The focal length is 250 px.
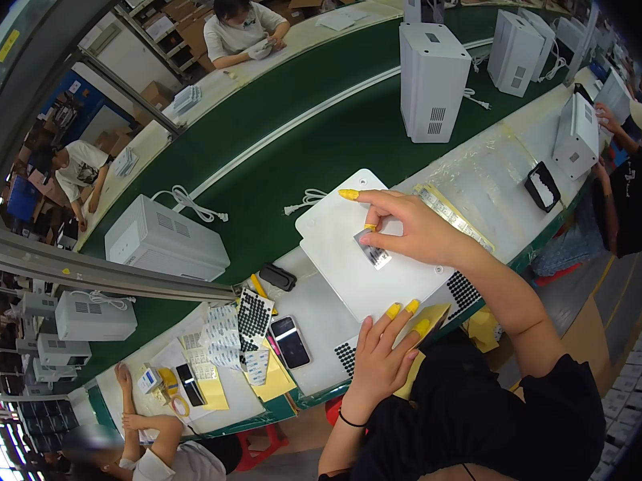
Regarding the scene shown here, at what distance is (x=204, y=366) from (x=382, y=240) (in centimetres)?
71.4

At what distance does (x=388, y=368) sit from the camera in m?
0.27

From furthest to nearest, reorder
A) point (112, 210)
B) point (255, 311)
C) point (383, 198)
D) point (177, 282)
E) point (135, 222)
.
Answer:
point (112, 210), point (255, 311), point (177, 282), point (135, 222), point (383, 198)

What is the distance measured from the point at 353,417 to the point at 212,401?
59.2cm

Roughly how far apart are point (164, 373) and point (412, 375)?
78.9 cm

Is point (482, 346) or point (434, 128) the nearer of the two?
point (434, 128)

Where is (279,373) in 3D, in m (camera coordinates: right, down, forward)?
(-0.115, 0.378, 0.627)

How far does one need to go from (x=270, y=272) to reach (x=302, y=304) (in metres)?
0.13

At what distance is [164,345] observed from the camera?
2.367ft

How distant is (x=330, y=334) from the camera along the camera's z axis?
63.1cm

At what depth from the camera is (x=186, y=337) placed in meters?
0.70

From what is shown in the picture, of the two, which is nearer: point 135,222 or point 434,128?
point 135,222

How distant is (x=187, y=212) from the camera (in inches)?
31.06

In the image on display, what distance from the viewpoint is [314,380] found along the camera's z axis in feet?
1.98

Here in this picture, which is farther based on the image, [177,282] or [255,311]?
[255,311]

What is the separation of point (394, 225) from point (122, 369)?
46.75 inches

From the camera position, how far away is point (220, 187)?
2.706ft

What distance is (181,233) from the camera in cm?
57.6

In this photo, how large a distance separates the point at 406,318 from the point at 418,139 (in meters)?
0.63

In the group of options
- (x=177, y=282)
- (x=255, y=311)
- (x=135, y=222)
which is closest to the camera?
(x=135, y=222)

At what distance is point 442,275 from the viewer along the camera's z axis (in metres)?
0.29

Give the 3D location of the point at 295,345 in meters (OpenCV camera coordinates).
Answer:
(-0.066, 0.283, 0.627)

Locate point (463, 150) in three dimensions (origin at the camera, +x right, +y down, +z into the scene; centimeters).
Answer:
(46.4, -29.3, 66.7)
